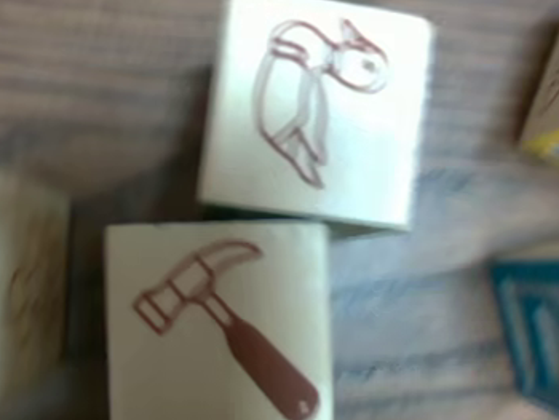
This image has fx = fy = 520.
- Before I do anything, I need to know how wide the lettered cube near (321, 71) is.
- 28 mm
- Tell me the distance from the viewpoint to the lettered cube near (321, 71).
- 69 mm
